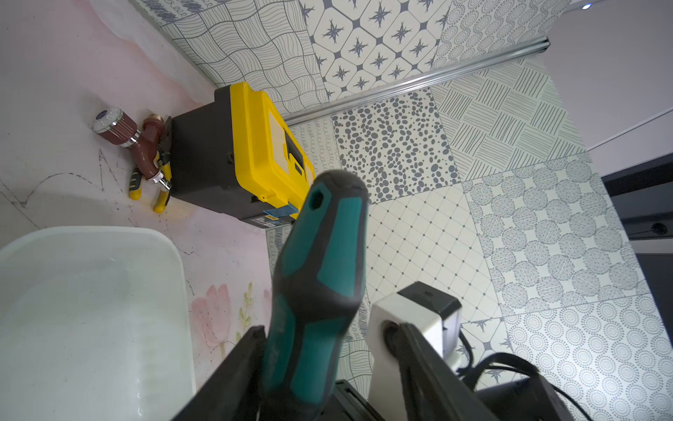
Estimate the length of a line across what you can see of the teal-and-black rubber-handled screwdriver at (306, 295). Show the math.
True size ≈ 2.9 cm
Edge pixels: (272, 292), (360, 302)
Apparent size = √((360 − 272)² + (302 − 292)²) = 89 px
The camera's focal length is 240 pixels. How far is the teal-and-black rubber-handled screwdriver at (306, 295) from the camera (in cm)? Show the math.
Depth = focal length × true size / apparent size = 240 × 2.9 / 89 = 7.8 cm
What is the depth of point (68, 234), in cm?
19.6
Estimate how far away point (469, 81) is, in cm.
76.1
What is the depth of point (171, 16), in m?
0.460
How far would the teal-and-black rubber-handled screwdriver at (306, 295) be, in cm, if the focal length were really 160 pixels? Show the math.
Depth = focal length × true size / apparent size = 160 × 2.9 / 89 = 5.2 cm
